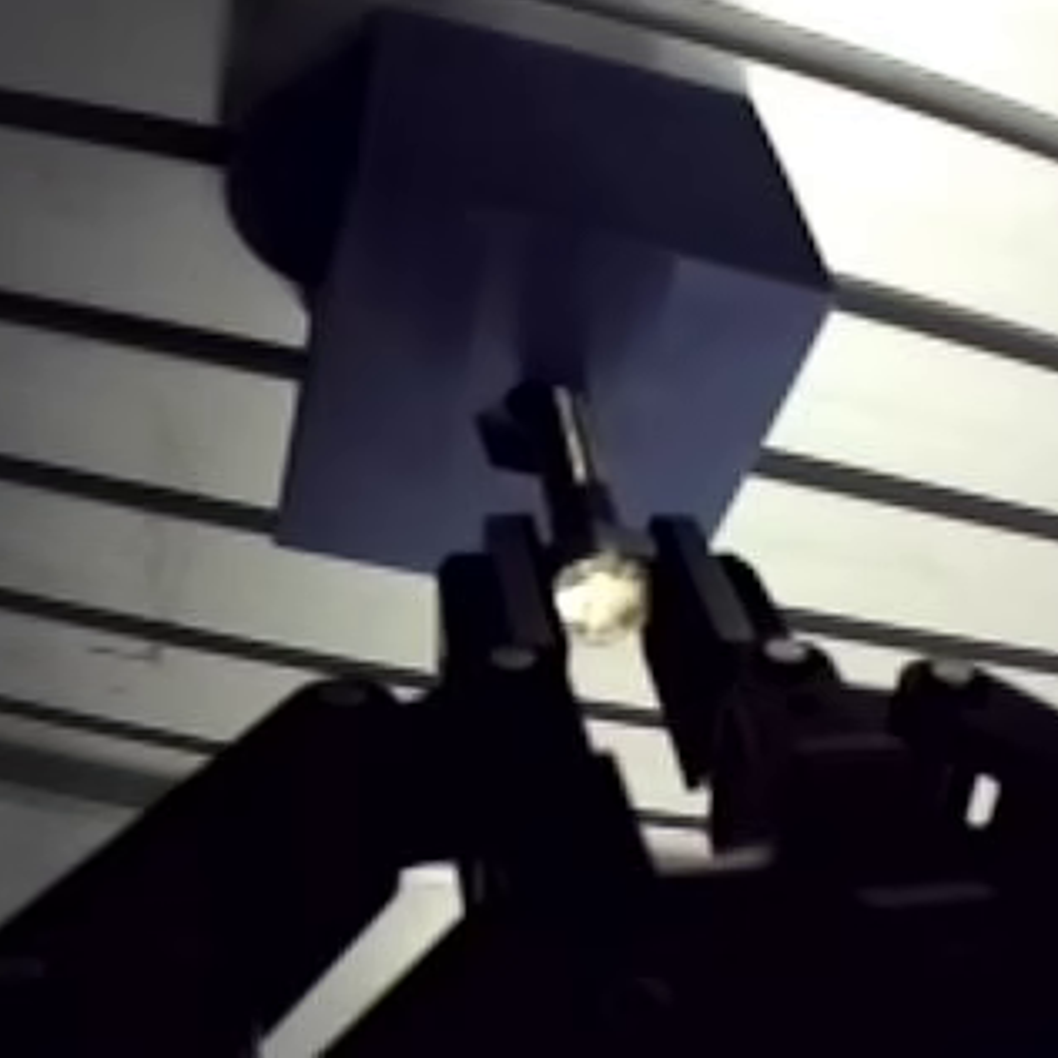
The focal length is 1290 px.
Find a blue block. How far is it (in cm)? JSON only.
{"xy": [544, 303], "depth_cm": 18.9}
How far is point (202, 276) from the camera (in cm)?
27.3
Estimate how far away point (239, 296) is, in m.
0.28
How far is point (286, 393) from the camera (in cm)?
29.4
